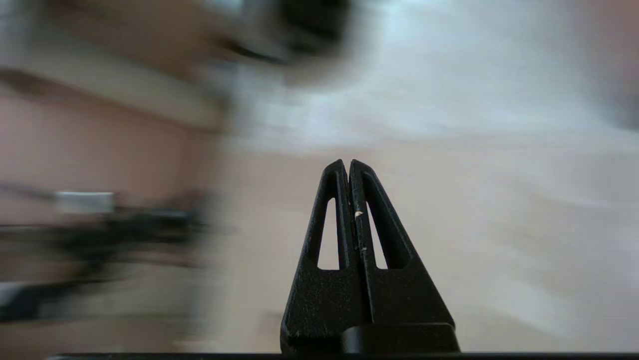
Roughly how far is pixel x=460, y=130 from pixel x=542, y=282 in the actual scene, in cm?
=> About 23.3 cm.
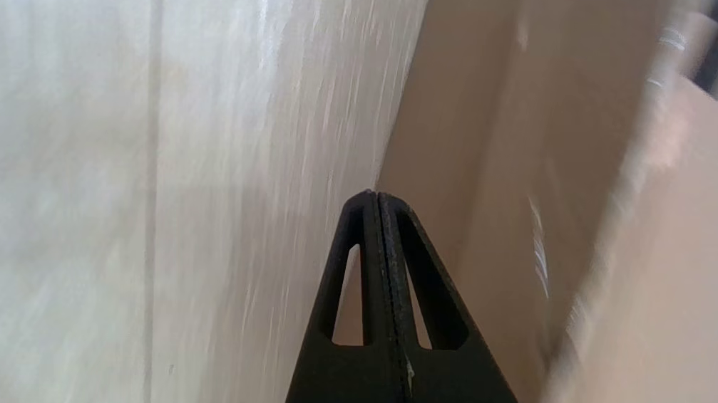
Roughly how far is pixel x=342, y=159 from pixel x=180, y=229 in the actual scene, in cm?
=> About 9.7 cm.
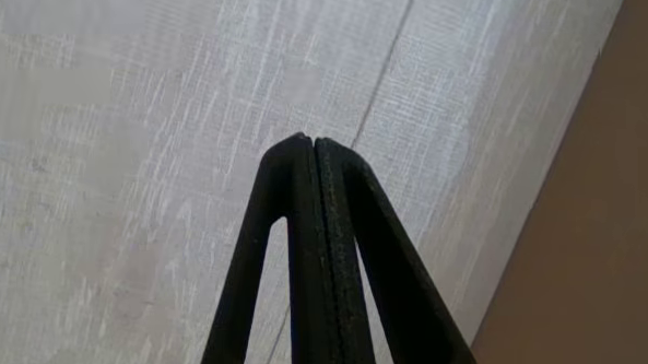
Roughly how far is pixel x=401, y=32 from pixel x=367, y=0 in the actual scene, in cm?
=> About 2.1 cm.
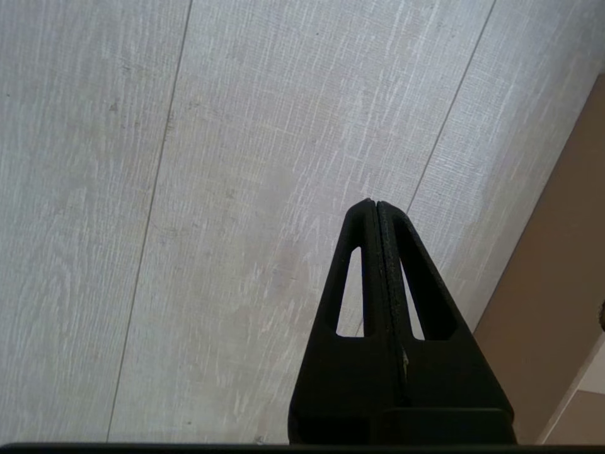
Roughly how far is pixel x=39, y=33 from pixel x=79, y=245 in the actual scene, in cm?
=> About 16.1 cm.
